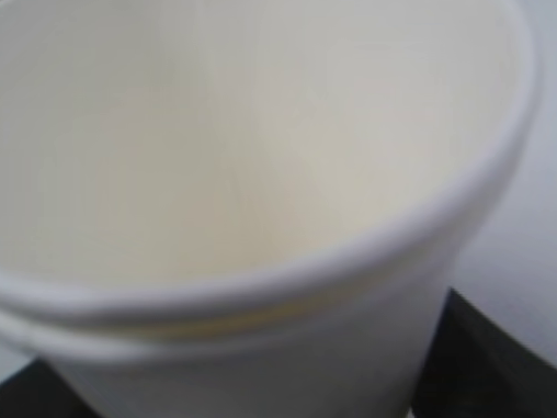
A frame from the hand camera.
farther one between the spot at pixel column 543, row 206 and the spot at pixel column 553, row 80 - the spot at pixel column 553, row 80
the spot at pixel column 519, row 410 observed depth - 7.3 cm
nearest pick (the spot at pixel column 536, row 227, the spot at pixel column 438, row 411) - the spot at pixel column 438, row 411
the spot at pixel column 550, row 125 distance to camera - 21.6 cm
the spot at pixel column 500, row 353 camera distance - 8.1 cm
